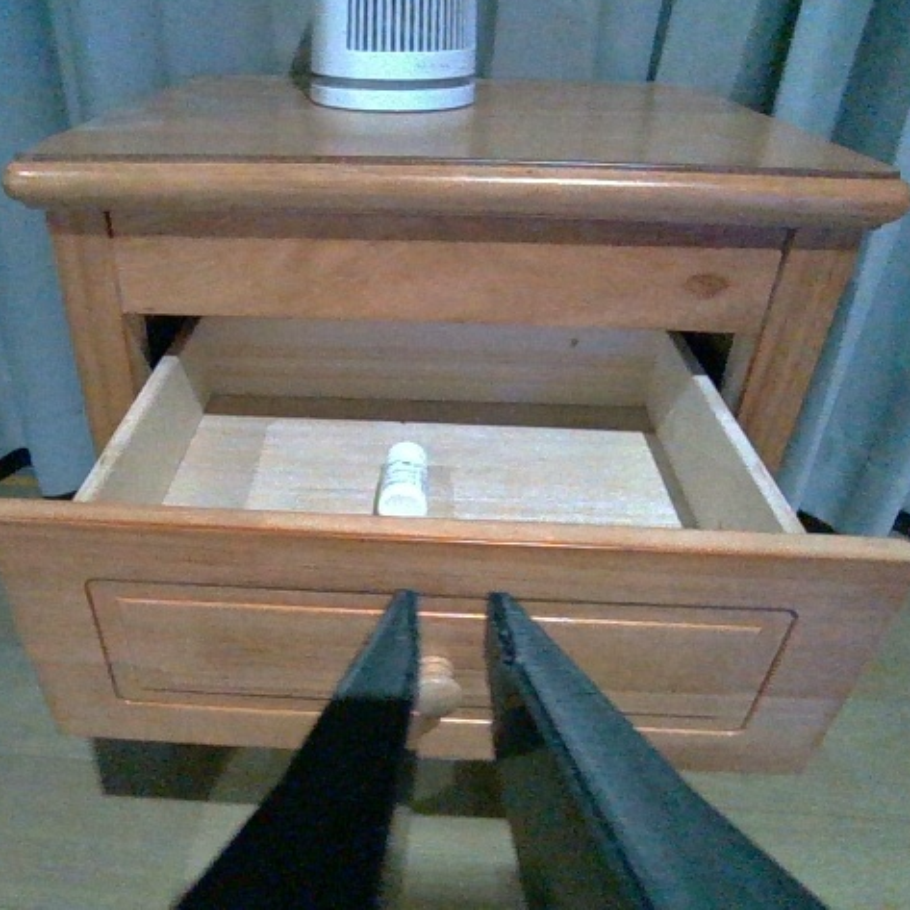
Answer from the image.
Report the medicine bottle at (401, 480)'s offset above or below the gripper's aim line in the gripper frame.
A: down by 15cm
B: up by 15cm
A
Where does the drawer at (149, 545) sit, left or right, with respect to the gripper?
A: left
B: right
A
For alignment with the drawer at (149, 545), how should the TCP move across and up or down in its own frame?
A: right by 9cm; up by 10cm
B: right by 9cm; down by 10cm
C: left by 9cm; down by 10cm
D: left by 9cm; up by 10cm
C
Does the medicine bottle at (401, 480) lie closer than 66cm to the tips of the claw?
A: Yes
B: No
A
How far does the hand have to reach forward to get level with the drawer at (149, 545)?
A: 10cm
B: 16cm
B
